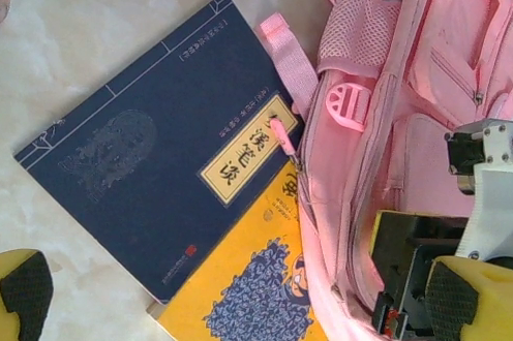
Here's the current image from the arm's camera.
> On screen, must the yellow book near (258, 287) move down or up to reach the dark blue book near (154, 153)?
up
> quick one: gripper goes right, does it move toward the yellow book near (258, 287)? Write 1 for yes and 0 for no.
1
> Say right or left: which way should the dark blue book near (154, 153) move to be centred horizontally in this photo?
right
